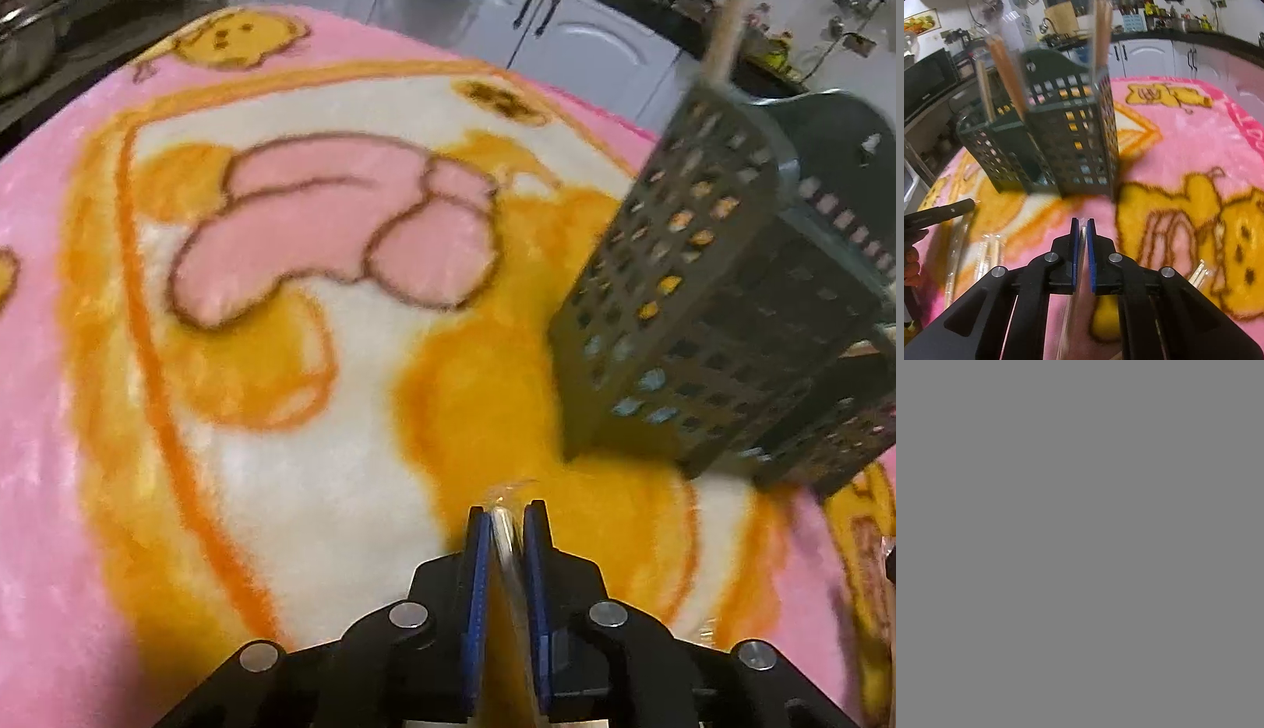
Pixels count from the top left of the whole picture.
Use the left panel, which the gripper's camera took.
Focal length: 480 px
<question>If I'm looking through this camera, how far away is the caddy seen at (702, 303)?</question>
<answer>Maybe 4.4 in.</answer>
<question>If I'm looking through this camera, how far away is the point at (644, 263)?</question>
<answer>Maybe 5.5 in.</answer>
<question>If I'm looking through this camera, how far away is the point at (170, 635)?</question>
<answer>Maybe 3.5 in.</answer>
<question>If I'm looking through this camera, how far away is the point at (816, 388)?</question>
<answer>Maybe 5.7 in.</answer>
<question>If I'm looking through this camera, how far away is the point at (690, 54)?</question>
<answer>Maybe 39.2 in.</answer>
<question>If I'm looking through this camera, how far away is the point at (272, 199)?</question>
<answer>Maybe 7.8 in.</answer>
